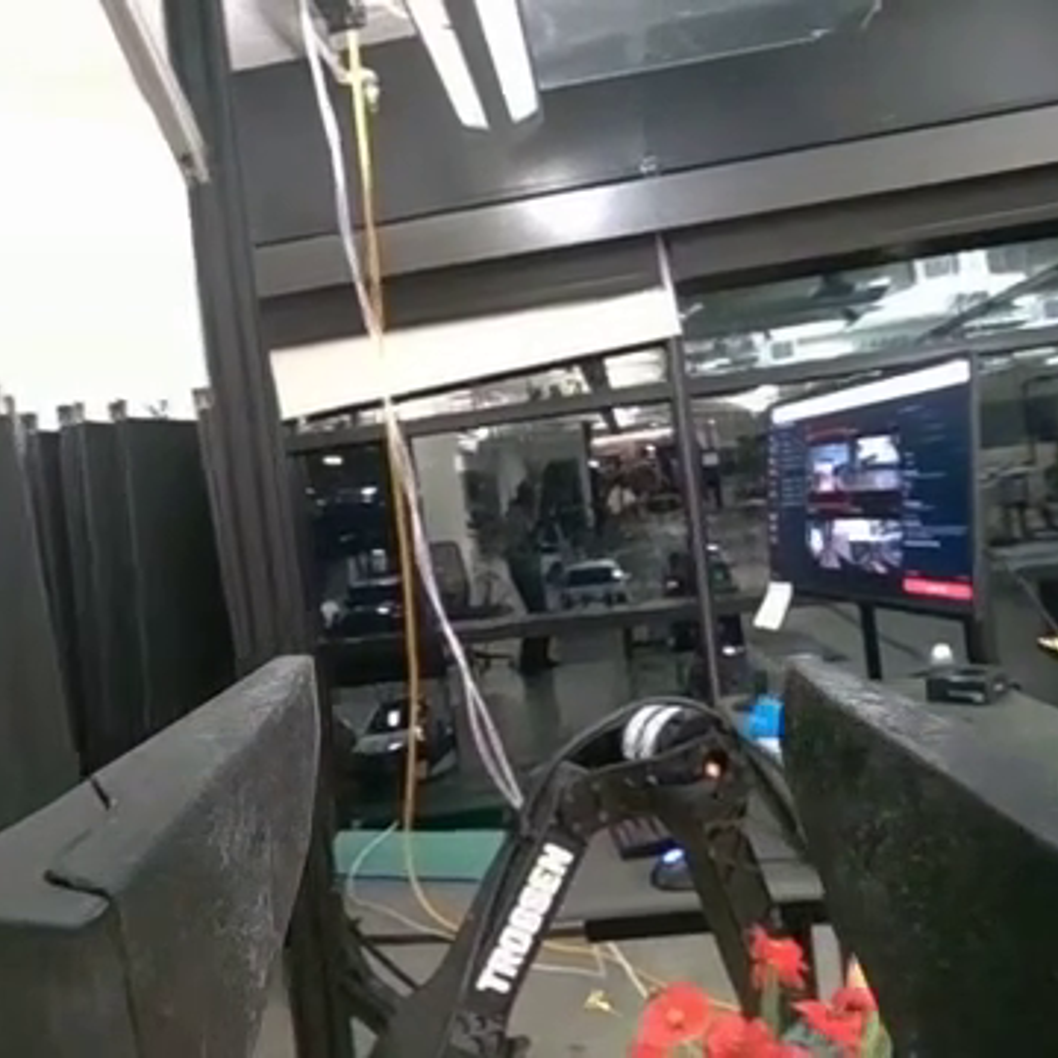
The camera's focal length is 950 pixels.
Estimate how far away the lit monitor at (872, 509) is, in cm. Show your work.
True span ≈ 29.2 cm
Opposite edges: (872, 383), (872, 598)
Span in the image = 598 - 383 = 215 px
Depth = focal length · true span / span in the image = 950 · 29.2 / 215 = 129.0 cm
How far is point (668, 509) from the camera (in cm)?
355.5
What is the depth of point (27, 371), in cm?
267.7
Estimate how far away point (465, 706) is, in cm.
366.9
